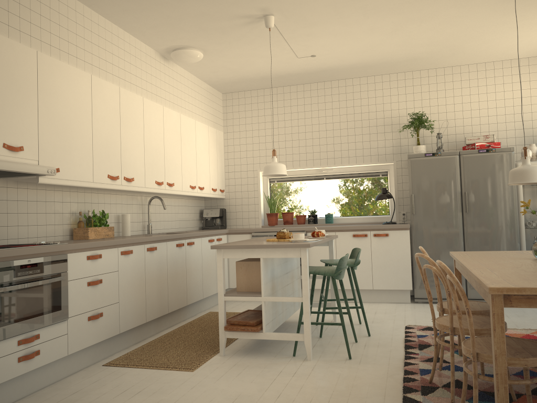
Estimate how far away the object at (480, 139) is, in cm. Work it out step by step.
Edge pixels: (465, 140), (496, 137)
Actual size: about 37.4 cm
Apparent size = sqrt((496 - 465)^2 + (140 - 137)^2) = 31 px
Focal length: about 470 px
Depth = focal length * actual size / apparent size = 470 * 37.4 / 31 = 567.0 cm
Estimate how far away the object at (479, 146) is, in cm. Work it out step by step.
Edge pixels: (462, 147), (500, 144)
Actual size: about 45.5 cm
Apparent size = sqrt((500 - 462)^2 + (147 - 144)^2) = 38 px
Depth = focal length * actual size / apparent size = 470 * 45.5 / 38 = 562.8 cm
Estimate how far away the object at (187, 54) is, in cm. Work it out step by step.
Edge pixels: (170, 55), (203, 55)
Actual size: about 36.1 cm
Apparent size = 203 - 170 = 33 px
Depth = focal length * actual size / apparent size = 470 * 36.1 / 33 = 514.2 cm
